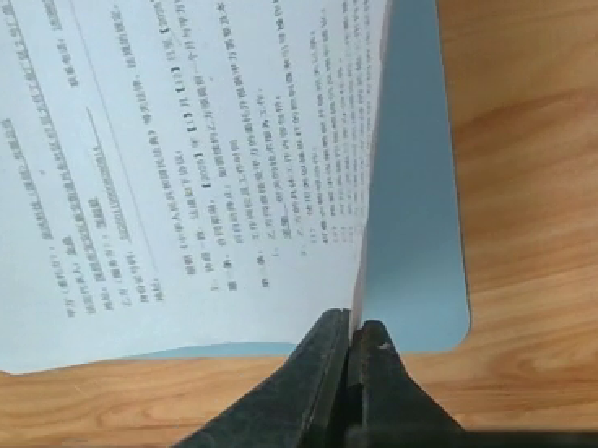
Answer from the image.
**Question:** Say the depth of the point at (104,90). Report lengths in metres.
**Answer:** roughly 0.281 metres

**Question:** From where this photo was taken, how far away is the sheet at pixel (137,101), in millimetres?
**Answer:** roughly 277 millimetres

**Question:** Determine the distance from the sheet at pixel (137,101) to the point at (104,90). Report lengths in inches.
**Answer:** roughly 0.6 inches

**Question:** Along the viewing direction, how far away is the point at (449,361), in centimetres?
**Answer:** roughly 25.4 centimetres

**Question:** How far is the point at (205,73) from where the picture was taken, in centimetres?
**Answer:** roughly 26.4 centimetres

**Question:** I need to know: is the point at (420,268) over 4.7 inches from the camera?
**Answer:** yes

